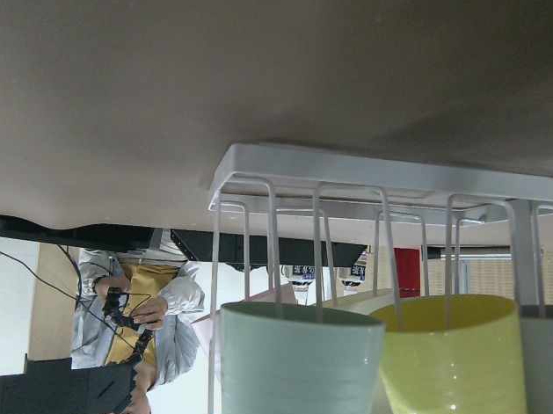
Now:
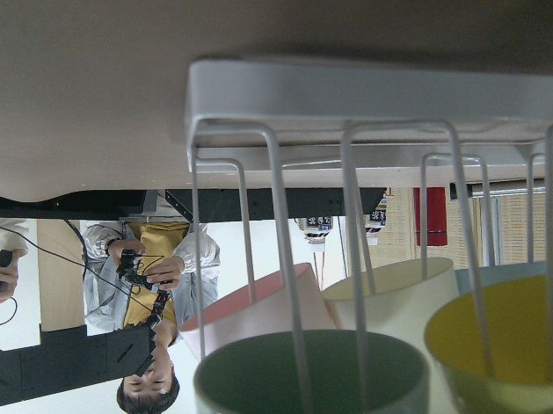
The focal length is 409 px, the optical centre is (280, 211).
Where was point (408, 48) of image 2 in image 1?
[350, 146]
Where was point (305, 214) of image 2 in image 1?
[292, 261]
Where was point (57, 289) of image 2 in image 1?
[49, 320]
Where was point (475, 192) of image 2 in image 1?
[442, 255]
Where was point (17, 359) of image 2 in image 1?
[0, 386]
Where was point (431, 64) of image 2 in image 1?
[365, 154]
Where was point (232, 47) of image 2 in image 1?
[255, 138]
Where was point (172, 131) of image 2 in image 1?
[202, 179]
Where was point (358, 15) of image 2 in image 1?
[320, 131]
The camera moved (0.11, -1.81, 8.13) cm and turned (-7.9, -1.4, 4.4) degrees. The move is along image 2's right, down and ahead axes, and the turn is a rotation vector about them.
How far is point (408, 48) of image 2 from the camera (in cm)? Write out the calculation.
Match in image 1: (350, 146)
Lens distortion: small
Corrected for the turn = (350, 146) rotated by (7.9, 1.4, -4.4) degrees = (355, 80)
Shift in x = 355 - 408 = -53 px
Pixels from centre = 355 - 280 = 75 px
Depth = (focal length * move right - pixels from centre * move ahead) / shift = (409 * 0.11 - 75 * 8.13) / (-53) = (44.99 - 609.75) / (-53) = -564.76 / (-53) = 10.7 cm
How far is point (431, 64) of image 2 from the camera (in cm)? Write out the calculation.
Match in image 1: (365, 154)
Lens distortion: small
Corrected for the turn = (365, 154) rotated by (7.9, 1.4, -4.4) degrees = (371, 87)
Shift in x = 371 - 431 = -60 px
Pixels from centre = 371 - 280 = 91 px
Depth = (focal length * move right - pixels from centre * move ahead) / shift = (409 * 0.11 - 91 * 8.13) / (-60) = (44.99 - 739.83) / (-60) = -694.84 / (-60) = 11.6 cm
